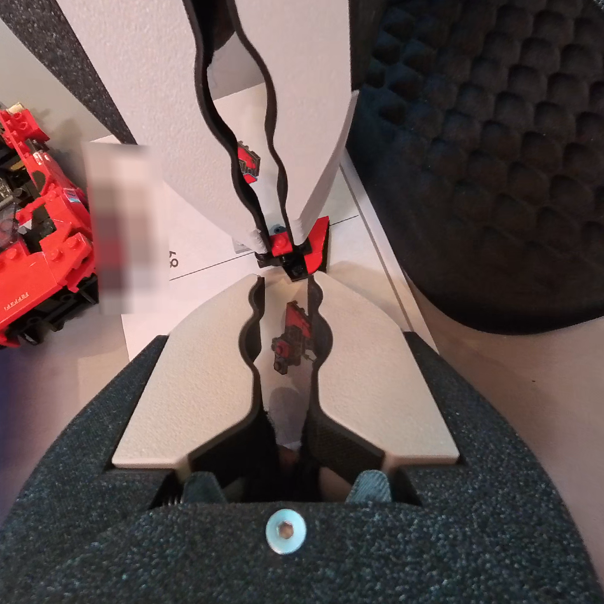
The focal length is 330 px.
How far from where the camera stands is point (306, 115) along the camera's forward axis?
0.301 feet

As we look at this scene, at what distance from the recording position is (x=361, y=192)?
15.9cm

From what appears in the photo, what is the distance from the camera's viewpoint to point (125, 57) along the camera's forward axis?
77 millimetres

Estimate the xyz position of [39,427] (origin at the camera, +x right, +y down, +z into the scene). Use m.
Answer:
(-0.115, 0.055, 0.140)

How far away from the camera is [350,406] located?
0.074 m

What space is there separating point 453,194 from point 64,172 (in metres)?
0.196

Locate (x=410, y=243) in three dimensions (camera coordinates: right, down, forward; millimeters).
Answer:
(45, -24, 140)

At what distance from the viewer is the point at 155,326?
14.8 centimetres

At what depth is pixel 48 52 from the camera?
74mm

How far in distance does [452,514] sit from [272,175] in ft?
0.496

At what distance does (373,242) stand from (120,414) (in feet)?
0.393

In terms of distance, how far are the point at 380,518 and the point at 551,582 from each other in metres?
0.025

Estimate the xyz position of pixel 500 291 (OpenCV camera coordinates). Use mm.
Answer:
(73, -4, 127)

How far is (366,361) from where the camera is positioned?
0.282 ft

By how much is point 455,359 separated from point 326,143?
0.097 meters

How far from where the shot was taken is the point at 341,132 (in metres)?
0.097

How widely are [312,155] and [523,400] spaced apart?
0.120 metres

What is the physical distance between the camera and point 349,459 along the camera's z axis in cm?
7.0
